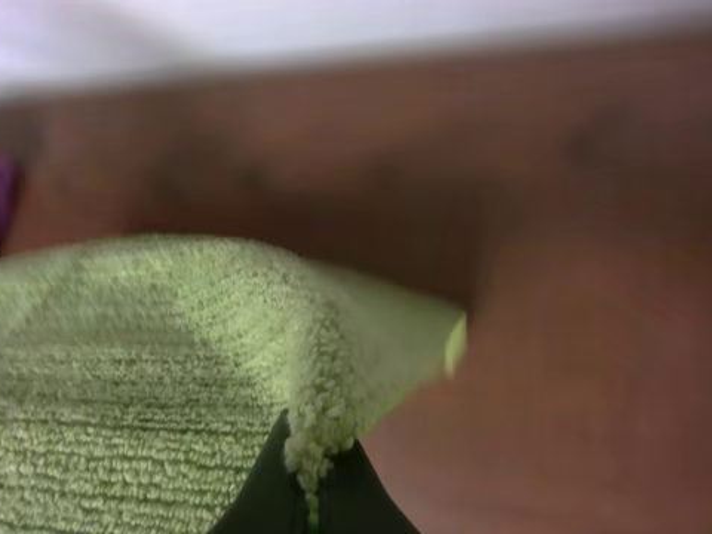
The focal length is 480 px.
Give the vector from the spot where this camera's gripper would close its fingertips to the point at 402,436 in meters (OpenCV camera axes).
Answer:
(0.039, 0.074, 0.216)

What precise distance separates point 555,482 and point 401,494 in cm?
8.9

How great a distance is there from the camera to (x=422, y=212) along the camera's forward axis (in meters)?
0.347

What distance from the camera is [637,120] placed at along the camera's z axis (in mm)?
334

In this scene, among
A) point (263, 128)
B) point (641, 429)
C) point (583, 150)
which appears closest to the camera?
point (641, 429)

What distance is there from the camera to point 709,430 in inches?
11.09

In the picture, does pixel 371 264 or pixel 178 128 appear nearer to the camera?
pixel 371 264

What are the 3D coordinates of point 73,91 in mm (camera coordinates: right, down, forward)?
(-286, -178, 456)

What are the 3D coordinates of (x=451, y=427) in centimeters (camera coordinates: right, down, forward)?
(5.8, 10.0, 30.6)

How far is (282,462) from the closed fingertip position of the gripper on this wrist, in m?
0.026

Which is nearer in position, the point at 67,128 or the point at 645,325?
the point at 645,325

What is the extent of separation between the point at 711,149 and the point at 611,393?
0.542 feet

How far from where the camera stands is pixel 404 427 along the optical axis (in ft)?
1.023

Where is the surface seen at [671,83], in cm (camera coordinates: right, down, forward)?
(20.5, -12.0, 33.6)

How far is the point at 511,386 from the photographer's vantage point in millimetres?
307

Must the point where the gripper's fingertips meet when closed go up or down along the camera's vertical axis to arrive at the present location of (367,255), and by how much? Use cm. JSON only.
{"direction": "up", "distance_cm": 4.2}

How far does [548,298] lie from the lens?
0.315 m

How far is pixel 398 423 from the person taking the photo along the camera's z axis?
31.3 cm

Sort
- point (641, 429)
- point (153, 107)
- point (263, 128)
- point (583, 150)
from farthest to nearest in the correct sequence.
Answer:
point (153, 107)
point (263, 128)
point (583, 150)
point (641, 429)

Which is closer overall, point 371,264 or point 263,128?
point 371,264

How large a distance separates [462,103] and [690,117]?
0.465 feet

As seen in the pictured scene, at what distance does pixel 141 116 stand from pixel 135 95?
0.088 ft

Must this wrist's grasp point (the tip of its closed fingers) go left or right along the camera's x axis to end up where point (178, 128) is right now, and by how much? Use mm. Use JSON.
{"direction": "left", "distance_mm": 148}

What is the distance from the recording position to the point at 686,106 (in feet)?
1.083

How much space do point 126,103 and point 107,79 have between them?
0.143 feet

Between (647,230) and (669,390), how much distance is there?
0.314 feet

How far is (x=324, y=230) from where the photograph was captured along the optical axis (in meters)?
0.358
